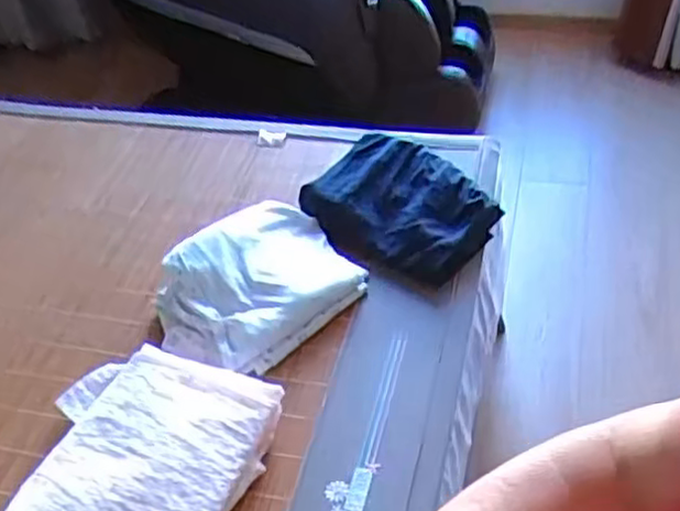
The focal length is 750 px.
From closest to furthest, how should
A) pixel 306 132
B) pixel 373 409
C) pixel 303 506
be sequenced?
pixel 303 506
pixel 373 409
pixel 306 132

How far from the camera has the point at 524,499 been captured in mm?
382

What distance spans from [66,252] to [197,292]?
309mm

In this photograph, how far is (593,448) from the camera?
39.6cm

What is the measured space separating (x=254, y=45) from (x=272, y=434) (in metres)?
1.612

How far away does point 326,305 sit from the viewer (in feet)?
3.637

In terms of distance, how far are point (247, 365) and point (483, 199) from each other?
48.8cm

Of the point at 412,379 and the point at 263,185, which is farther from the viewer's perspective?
the point at 263,185

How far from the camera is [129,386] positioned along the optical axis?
1.001 m

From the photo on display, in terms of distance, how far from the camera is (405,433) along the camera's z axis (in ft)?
3.303

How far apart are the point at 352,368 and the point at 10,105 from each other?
3.604 ft

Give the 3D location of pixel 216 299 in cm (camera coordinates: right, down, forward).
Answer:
(-18.2, 6.5, 112.2)

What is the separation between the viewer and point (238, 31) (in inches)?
90.73

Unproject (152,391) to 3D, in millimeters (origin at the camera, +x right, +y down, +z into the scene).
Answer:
(-242, 176, 978)

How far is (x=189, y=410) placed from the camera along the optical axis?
0.947m

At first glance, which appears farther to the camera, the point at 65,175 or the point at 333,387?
the point at 65,175

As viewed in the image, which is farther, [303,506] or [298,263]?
[298,263]

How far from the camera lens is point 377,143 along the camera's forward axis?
135.0cm

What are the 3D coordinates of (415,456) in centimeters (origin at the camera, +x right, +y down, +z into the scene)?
(10.1, 26.8, 98.8)

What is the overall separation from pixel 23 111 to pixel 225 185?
0.566m

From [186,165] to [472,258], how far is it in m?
0.588

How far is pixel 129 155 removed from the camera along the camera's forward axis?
1.444 meters

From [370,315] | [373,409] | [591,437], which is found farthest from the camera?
[370,315]
